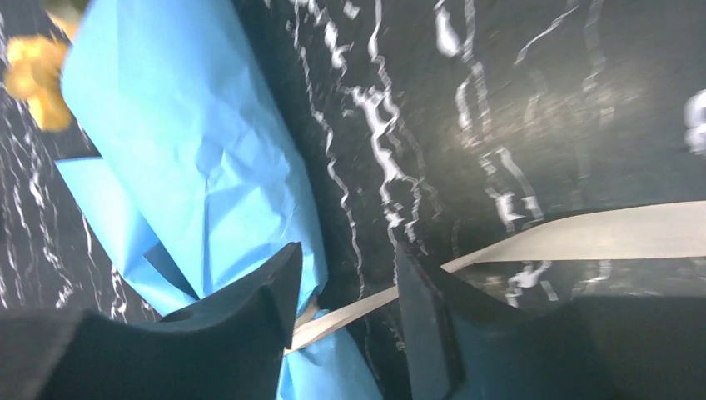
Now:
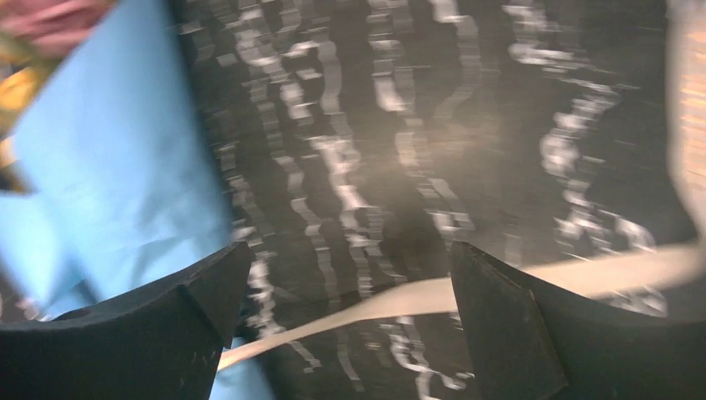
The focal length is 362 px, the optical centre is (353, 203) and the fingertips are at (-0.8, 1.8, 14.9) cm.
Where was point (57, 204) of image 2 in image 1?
[113, 155]
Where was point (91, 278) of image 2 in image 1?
[162, 237]
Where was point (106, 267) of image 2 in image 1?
[174, 223]
